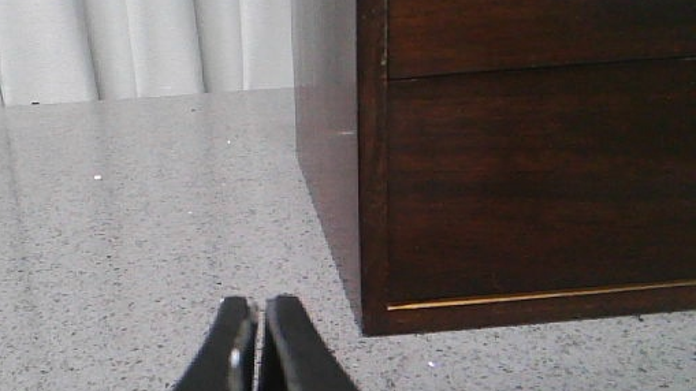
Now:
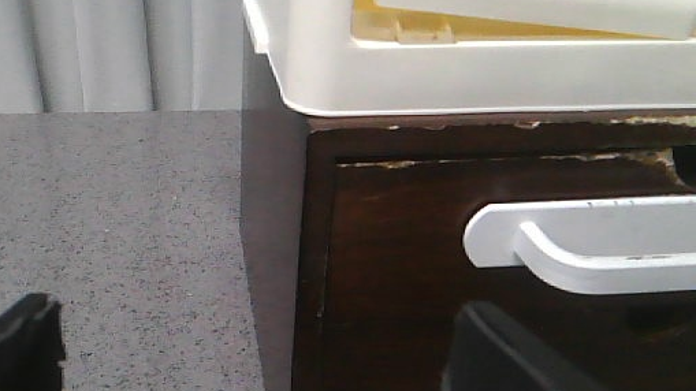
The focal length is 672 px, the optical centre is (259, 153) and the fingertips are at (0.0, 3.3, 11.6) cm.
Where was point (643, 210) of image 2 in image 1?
out of view
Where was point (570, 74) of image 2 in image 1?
out of view
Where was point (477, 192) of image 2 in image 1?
out of view
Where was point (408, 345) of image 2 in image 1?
[484, 104]
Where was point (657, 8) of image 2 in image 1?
out of view
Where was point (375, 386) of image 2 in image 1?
[451, 161]
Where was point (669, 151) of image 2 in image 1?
out of view
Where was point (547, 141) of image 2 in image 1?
out of view
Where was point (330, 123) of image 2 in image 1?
out of view
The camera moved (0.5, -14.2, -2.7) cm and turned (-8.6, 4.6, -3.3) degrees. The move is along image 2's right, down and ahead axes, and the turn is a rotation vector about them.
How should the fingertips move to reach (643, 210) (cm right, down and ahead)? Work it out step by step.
Match in image 1: out of view, so can't triangulate
Depth by eye ≈ 27.3 cm
Right of the camera ≈ 15.4 cm
Down from the camera ≈ 2.3 cm
From the fingertips = (right, down, depth) − fingertips = (15.4, 2.3, 27.3) − (0.0, 3.3, 11.6) = (15.4, -1.0, 15.7) cm
Between the fingers? no
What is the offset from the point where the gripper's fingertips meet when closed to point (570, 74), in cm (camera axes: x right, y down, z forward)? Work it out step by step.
Match in image 1: out of view, so can't triangulate
Depth by eye ≈ 25.9 cm
Right of the camera = (x − centre x) × depth / focal length = (570 − 259) × 25.9 / 672 = 12.0 cm
Down from the camera = (y − centre y) × depth / focal length = (74 − 153) × 25.9 / 672 = -3.0 cm
From the fingertips = (right, down, depth) − fingertips = (12.0, -3.0, 25.9) − (0.0, 3.3, 11.6) = (12.0, -6.3, 14.3) cm
Between the fingers? no
